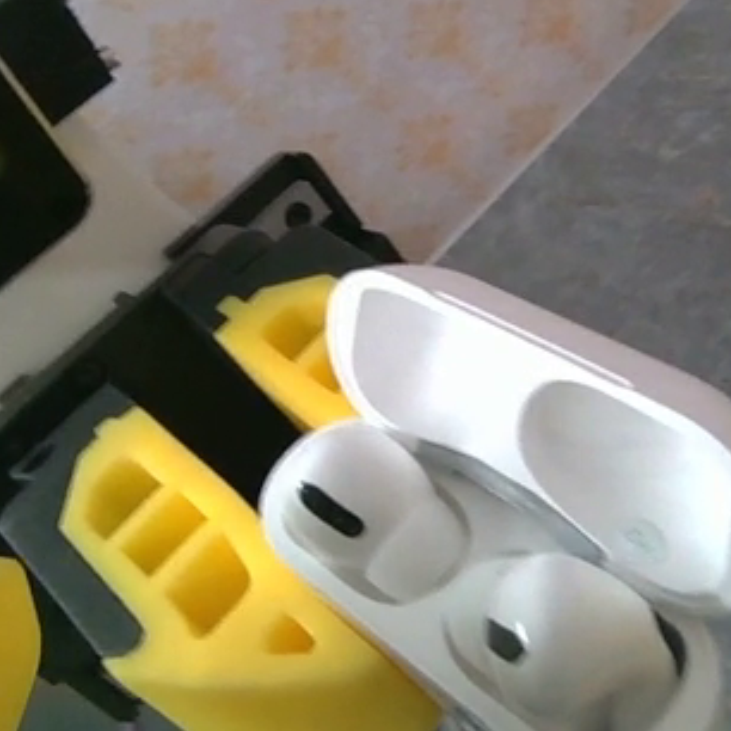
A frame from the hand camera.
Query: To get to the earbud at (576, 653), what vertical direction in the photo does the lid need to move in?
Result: down
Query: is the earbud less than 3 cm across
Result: yes
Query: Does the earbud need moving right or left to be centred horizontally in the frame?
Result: left
